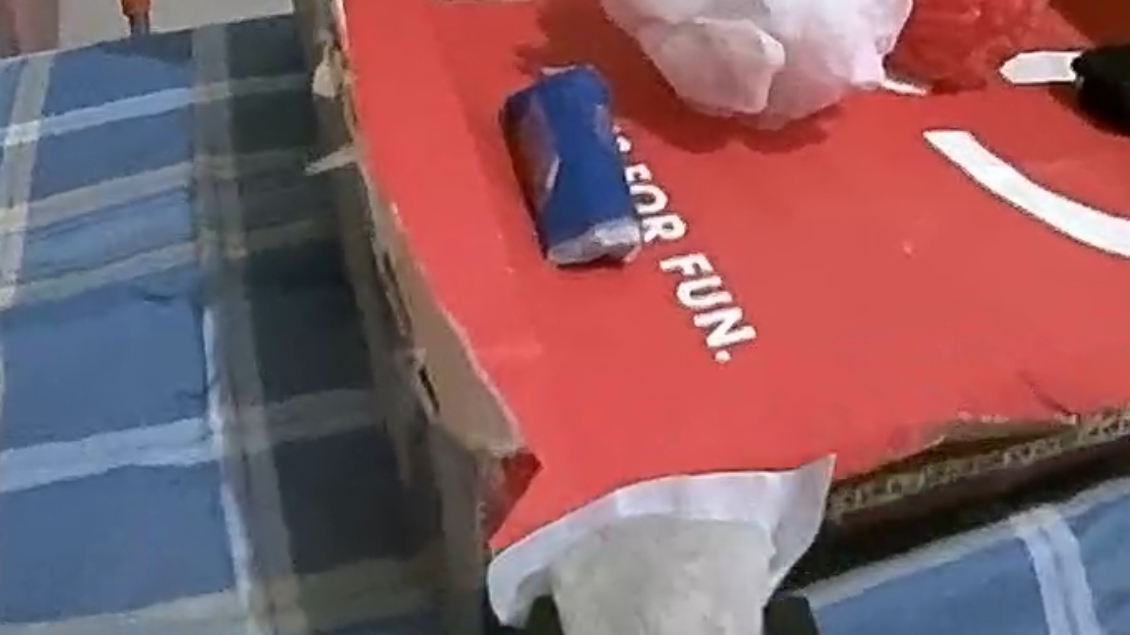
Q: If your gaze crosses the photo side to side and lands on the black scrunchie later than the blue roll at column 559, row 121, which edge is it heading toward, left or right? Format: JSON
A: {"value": "right"}
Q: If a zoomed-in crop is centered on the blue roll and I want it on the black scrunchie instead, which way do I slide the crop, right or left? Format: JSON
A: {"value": "right"}
